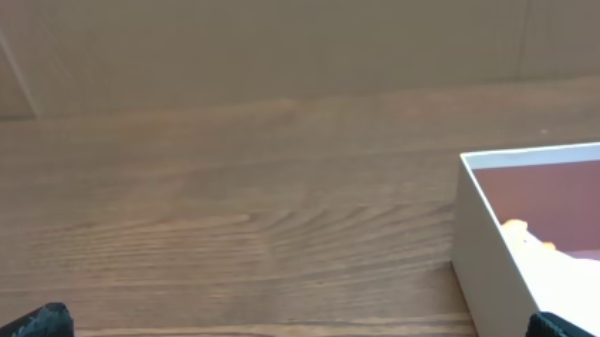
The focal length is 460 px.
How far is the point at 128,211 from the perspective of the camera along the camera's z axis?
17.15 inches

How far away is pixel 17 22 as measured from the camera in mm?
561

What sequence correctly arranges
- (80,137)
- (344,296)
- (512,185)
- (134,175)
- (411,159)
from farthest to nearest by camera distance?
1. (80,137)
2. (134,175)
3. (411,159)
4. (344,296)
5. (512,185)

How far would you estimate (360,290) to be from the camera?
0.324 m

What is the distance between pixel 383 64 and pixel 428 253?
30.2cm

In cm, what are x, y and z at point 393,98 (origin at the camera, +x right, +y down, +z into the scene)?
(11.7, -8.8, 58.1)

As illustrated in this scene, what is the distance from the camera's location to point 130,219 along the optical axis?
42.4 cm

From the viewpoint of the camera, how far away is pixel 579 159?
0.287m

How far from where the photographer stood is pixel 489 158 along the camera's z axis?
11.30 inches

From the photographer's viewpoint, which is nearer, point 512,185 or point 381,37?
point 512,185

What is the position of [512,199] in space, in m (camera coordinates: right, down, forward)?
(0.140, 0.021, 0.302)

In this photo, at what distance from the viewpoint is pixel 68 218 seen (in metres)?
0.437

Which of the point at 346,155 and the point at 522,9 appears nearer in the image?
the point at 346,155

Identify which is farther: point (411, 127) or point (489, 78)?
point (489, 78)

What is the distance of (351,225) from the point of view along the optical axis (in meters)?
0.385

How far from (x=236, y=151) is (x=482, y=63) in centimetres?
32.5

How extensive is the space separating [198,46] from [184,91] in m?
0.067

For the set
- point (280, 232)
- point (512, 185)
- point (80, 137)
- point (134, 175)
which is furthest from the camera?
point (80, 137)

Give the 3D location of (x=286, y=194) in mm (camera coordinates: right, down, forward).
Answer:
(-13, 24, 433)

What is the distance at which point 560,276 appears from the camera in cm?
24.1

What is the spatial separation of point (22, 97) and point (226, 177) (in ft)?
1.151

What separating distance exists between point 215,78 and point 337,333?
39.3 cm

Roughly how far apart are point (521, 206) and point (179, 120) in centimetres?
42.9
